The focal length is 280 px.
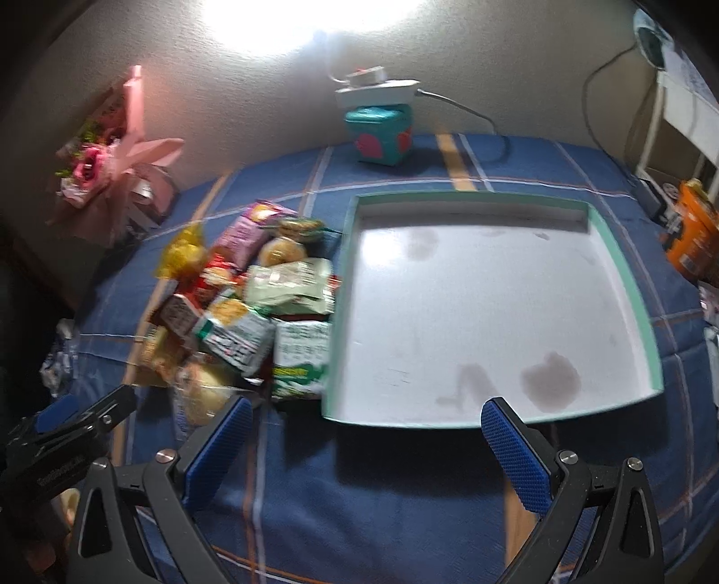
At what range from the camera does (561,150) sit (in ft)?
1.112

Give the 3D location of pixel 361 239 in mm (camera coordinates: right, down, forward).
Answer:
(-3, -83, 293)

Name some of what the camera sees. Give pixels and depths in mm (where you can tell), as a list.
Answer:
- teal box (380, 135): 319 mm
- white power strip (378, 92): 284 mm
- orange packet (692, 238)

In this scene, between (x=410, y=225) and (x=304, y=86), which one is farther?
(x=304, y=86)

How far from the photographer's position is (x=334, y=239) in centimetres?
30.7

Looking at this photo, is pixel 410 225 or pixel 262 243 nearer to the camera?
pixel 410 225

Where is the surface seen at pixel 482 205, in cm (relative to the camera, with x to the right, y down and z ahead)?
(13.0, -12.2, 26.7)

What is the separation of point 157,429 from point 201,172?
519 mm

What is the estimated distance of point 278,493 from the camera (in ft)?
0.601

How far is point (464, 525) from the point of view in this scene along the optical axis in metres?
0.148

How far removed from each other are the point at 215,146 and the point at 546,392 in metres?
0.648

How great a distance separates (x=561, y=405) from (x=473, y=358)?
8.9cm

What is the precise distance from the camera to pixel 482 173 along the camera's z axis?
1.063 feet

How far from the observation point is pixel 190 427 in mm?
176

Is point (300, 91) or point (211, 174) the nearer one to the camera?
point (300, 91)

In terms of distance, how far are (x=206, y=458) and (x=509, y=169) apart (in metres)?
0.449

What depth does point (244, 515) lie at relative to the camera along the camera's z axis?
17.5cm

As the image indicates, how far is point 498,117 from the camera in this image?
35.2cm
